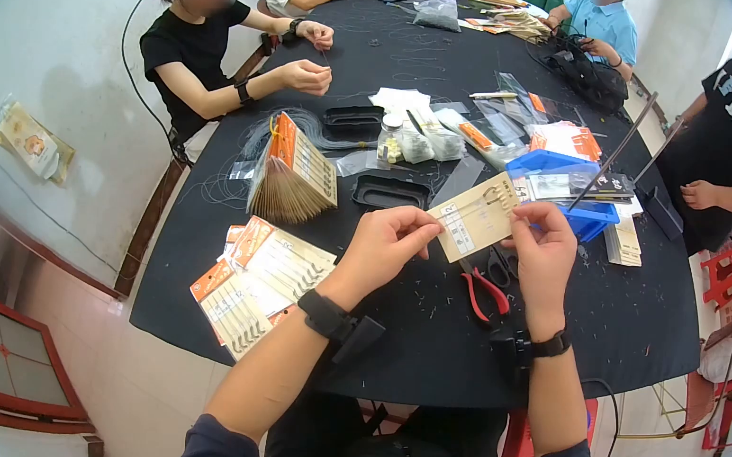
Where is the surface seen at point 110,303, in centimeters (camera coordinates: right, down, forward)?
(-115.5, 33.2, 90.4)

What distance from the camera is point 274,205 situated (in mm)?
381

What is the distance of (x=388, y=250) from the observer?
12.00 inches

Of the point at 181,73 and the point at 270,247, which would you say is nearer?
the point at 270,247

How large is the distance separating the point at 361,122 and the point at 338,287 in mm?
322

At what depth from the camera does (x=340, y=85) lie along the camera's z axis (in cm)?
58.1

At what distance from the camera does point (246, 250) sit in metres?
0.377

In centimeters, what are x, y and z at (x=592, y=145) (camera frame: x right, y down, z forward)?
(52.1, -19.5, 50.1)

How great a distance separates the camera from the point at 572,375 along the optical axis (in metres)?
0.244

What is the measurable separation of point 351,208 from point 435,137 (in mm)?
188

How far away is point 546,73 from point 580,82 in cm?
11.3

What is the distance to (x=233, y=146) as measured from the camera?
19.21 inches

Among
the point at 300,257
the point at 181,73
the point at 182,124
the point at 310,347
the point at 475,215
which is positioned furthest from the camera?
the point at 182,124

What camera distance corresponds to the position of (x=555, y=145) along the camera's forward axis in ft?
1.622

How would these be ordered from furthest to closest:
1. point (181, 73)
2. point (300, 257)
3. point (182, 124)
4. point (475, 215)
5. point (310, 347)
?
point (182, 124) → point (181, 73) → point (300, 257) → point (475, 215) → point (310, 347)

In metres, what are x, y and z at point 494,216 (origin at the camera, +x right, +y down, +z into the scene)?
(0.149, -0.015, 0.316)

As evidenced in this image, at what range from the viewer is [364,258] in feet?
0.984

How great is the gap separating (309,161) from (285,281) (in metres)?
0.159

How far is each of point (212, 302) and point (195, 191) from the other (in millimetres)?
212

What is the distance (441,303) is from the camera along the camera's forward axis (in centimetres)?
36.1

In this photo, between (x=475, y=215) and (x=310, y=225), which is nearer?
(x=475, y=215)

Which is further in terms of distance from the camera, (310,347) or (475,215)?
(475,215)

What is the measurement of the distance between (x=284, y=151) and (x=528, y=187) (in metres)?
0.355
